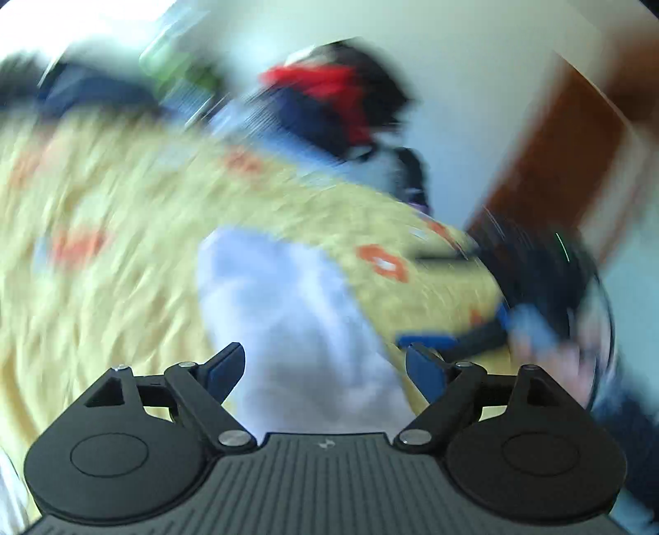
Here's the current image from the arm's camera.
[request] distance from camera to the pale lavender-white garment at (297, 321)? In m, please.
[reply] 0.253 m.
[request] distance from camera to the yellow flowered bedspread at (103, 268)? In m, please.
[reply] 0.213 m.
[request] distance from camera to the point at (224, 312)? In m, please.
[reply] 0.232 m.
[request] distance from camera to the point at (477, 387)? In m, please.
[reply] 0.081 m.
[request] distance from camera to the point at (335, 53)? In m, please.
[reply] 1.445 m.
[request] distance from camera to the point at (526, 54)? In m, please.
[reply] 1.424 m.
